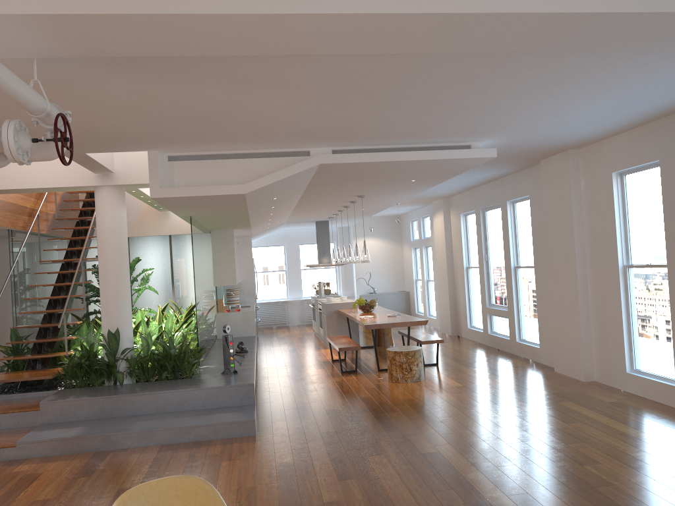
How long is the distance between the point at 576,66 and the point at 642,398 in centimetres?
377

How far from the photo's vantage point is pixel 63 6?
93.4 inches

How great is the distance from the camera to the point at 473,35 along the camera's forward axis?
2.88 meters

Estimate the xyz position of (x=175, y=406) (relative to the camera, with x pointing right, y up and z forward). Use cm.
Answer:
(-164, -156, 592)

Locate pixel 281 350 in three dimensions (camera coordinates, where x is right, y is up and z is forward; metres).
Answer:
(-1.03, -1.82, 10.86)

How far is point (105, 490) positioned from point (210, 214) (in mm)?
3806

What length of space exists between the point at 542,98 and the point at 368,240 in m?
10.9

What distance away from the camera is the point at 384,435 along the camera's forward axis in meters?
5.17

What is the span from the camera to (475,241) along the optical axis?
10552 mm

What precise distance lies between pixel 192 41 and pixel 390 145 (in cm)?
339

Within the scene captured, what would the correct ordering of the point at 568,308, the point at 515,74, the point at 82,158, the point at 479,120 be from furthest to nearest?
the point at 568,308 > the point at 82,158 > the point at 479,120 > the point at 515,74

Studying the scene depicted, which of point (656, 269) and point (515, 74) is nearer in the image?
point (515, 74)

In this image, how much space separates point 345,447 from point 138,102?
10.3ft

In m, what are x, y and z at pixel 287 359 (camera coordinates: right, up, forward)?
(-0.85, -1.79, 9.81)

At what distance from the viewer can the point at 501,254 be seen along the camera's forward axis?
9373 mm

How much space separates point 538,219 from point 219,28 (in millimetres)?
6242

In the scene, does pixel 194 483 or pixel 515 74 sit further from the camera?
pixel 515 74

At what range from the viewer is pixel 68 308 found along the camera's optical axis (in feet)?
25.4

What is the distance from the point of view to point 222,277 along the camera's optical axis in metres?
10.3

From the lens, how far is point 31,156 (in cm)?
315

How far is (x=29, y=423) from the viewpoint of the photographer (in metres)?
5.73

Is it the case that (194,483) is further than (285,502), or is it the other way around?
(285,502)

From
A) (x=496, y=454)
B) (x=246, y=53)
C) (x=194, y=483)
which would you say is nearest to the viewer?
(x=194, y=483)
